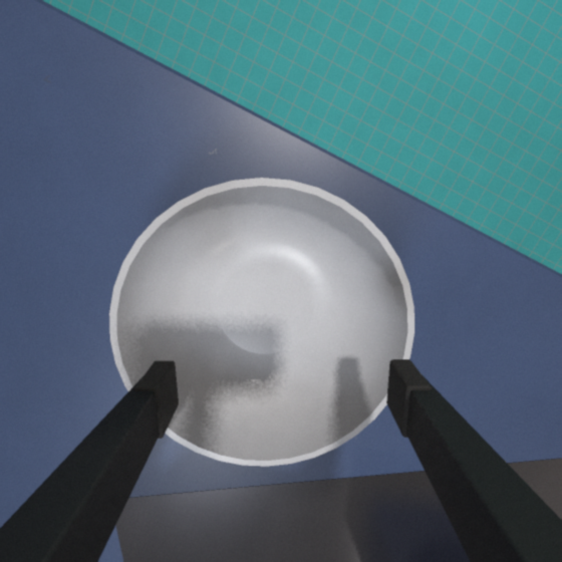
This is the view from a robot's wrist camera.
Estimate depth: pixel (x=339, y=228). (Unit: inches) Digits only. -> 6.5
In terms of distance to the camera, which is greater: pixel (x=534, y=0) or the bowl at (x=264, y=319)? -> pixel (x=534, y=0)
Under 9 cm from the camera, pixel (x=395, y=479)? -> no
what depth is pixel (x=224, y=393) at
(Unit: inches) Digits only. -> 7.6
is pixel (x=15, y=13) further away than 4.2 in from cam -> yes
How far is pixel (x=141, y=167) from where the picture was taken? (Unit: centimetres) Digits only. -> 18.0
